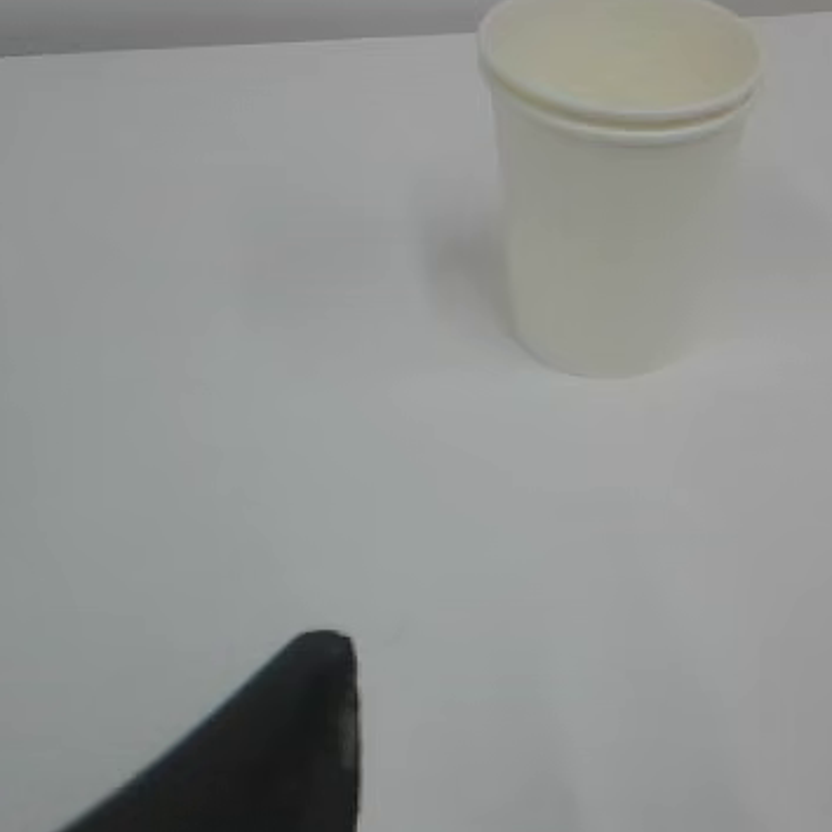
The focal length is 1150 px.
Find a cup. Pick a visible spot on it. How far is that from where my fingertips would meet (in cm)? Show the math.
Where the fingertips would meet: pixel (609, 714), depth: about 12.0 cm
Cup: pixel (621, 83), depth: about 32.4 cm
Ahead = object depth - fingertip depth = 32.4 - 12.0 = 20.4 cm
Right of the fingertips: about 0.7 cm
Down from the fingertips: about -12.3 cm
Distance = sqrt(ahead^2 + right^2 + down^2) = sqrt(20.4^2 + 0.7^2 + (-12.3)^2) = 23.8 cm
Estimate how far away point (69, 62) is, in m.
0.45
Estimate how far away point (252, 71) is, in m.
0.45
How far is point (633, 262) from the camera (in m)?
0.29
